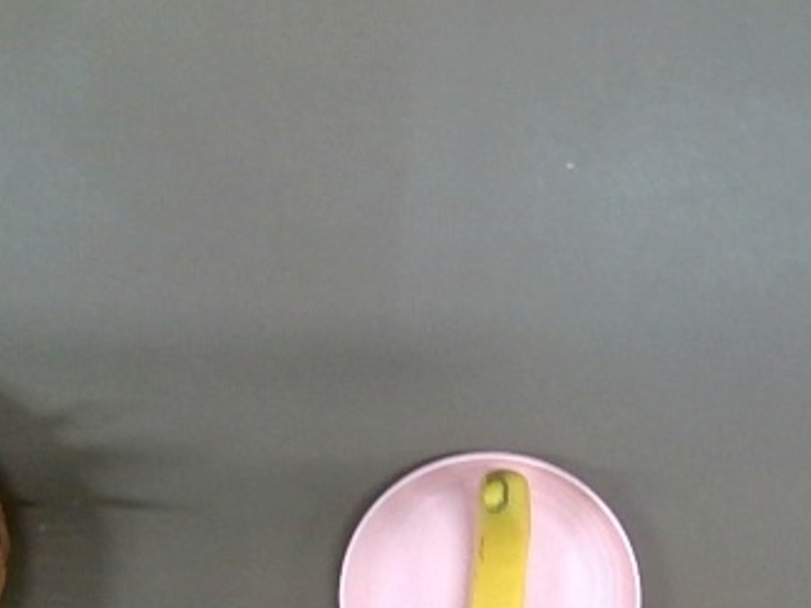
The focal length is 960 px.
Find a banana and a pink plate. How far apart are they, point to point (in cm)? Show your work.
Banana: at (507, 497), depth ~ 61.7 cm
Pink plate: at (407, 559), depth ~ 63.8 cm
Difference in the image plane ~ 7.9 cm
Depth difference = 63.8 - 61.7 = 2.1 cm
Distance = sqrt(difference in the image plane**2 + depth difference**2) = sqrt(7.9**2 + 2.1**2) = 8.2 cm
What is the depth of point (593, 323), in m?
0.627
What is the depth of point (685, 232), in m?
0.618
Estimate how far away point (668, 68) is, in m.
0.605
